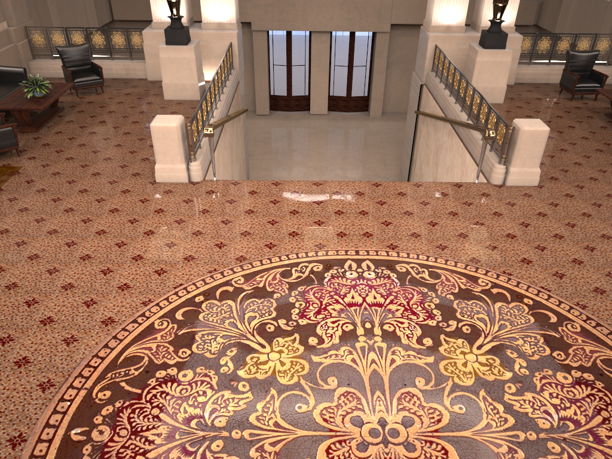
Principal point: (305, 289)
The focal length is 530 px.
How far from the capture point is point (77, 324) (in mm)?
4875

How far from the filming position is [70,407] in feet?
13.4

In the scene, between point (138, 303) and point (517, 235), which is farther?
point (517, 235)

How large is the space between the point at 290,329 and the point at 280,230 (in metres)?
1.78

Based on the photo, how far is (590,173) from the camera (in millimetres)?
7711

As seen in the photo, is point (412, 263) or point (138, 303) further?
point (412, 263)

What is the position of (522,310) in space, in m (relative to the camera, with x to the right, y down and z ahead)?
(2.10, 0.20, 5.13)

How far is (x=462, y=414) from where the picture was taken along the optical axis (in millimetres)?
4083

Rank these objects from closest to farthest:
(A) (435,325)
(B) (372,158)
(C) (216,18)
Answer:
(A) (435,325) < (C) (216,18) < (B) (372,158)

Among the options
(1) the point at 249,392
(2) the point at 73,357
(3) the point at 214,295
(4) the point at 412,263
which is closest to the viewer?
(1) the point at 249,392

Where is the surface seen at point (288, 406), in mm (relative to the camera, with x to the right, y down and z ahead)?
(-138, 911, 4128)

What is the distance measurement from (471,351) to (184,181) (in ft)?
15.1

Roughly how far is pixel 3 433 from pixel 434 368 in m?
3.40

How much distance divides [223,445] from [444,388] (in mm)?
1820

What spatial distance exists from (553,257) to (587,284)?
0.53 m

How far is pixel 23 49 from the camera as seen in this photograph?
1107cm

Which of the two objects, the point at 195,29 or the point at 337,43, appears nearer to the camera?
the point at 195,29

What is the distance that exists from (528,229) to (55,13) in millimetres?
12635

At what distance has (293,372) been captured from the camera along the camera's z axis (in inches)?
174

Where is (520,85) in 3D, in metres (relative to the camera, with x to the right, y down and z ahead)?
(4.63, -4.42, 11.38)

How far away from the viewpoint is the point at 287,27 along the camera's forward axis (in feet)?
55.0

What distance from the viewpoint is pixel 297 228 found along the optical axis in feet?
20.8

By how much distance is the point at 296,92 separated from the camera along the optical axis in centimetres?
1846
